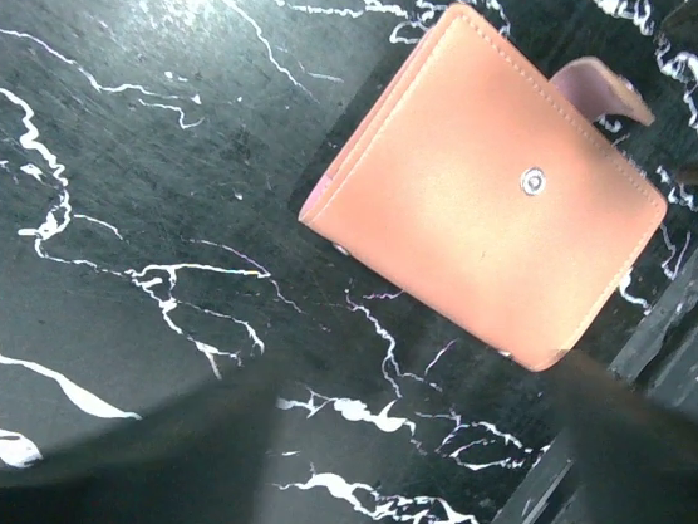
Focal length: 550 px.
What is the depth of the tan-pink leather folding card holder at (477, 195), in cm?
16.8
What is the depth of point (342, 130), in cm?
16.8
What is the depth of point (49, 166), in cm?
14.9
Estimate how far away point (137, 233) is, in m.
0.16
